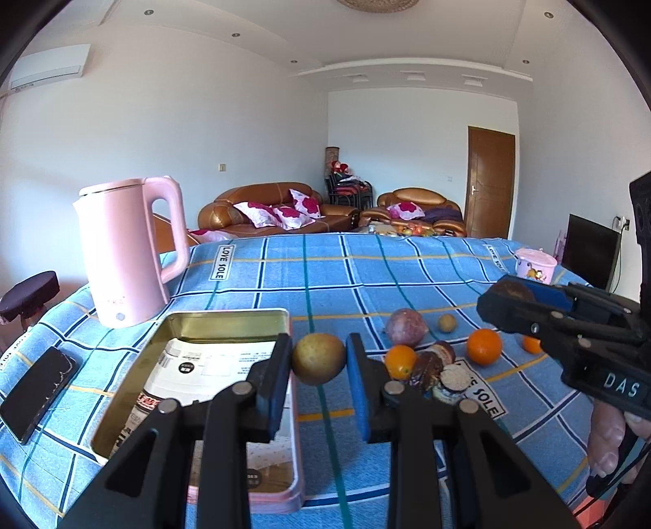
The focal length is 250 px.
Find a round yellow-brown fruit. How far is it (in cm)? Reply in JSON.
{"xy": [318, 363], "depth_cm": 10.4}
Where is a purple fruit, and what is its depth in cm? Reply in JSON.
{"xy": [406, 328], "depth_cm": 25.7}
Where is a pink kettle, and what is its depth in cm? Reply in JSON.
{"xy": [130, 252], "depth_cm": 28.4}
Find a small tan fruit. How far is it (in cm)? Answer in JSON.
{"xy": [446, 322], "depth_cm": 29.5}
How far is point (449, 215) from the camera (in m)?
3.204
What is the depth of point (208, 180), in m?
2.395
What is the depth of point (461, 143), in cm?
325.6
